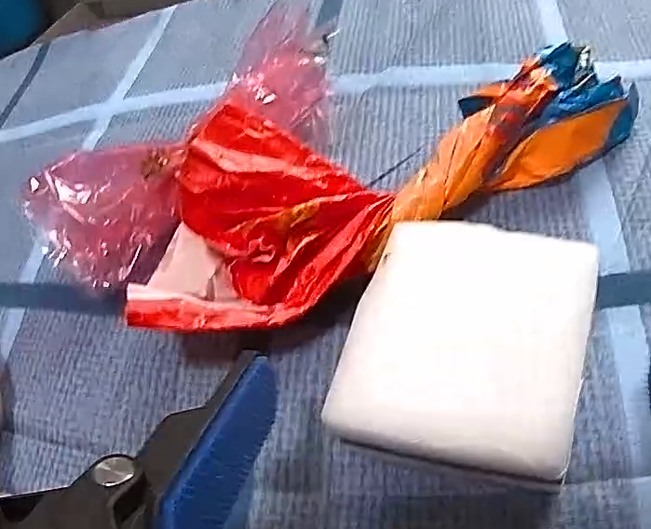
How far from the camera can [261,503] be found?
0.14m

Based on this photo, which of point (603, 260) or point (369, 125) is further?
point (369, 125)

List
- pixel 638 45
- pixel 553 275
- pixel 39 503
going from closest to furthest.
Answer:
pixel 39 503, pixel 553 275, pixel 638 45

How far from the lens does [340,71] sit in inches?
9.12

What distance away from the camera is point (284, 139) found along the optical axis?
16.8 centimetres

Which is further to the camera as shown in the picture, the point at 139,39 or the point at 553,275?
the point at 139,39

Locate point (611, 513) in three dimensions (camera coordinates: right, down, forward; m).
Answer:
(0.062, 0.060, 0.112)

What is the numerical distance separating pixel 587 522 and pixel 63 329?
17.2cm

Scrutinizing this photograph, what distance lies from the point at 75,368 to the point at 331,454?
0.09 metres

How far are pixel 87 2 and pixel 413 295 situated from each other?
1.88 meters

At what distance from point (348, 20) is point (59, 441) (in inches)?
8.38

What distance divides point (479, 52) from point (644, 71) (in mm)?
69

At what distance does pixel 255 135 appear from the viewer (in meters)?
0.17

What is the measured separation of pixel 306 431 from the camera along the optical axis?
0.487 feet

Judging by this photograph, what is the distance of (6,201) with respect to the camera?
25.0 centimetres

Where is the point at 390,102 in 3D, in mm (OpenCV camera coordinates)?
(24, -61, 213)

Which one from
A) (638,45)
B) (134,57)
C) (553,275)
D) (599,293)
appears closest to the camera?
(553,275)

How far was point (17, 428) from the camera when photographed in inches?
6.72

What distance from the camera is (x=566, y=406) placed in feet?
0.34

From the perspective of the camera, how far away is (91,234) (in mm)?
177

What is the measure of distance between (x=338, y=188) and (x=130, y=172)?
7.1cm

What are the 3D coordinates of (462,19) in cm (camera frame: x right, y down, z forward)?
(5.8, -10.8, 23.3)

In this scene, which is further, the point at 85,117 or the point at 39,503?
the point at 85,117
